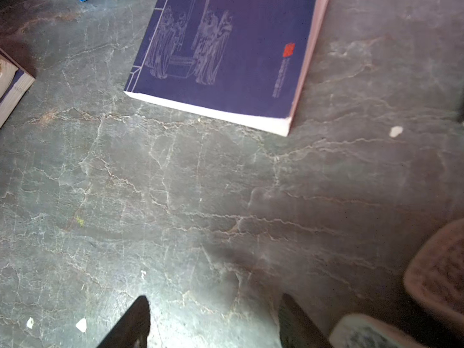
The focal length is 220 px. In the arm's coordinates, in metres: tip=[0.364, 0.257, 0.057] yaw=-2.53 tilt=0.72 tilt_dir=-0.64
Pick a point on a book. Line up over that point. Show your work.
Book: pixel (221, 63)
Going straight down, the gripper lands at: (232, 288)
Gap right in the picture ≈ -0.002 m
Gap up in the picture ≈ 0.140 m
Picture right, in the arm's axes = (cos(yaw), sin(yaw)) = (cos(-2.53), sin(-2.53)) = (-0.819, -0.574)
Picture up, in the arm's axes = (-sin(yaw), cos(yaw)) = (0.574, -0.819)
Move = gap right * picture right + gap up * picture up = -0.002 * (-0.819, -0.574) + 0.140 * (0.574, -0.819) = (0.082, -0.114) m
Goal = tip + move = (0.364, 0.257) + (0.082, -0.114) = (0.446, 0.143) m
Distance to move = sqrt(0.082^2 + (-0.114)^2) = 0.140 m
Lined up before moving (within 0.02 m)? 0.140 >= 0.02, so no
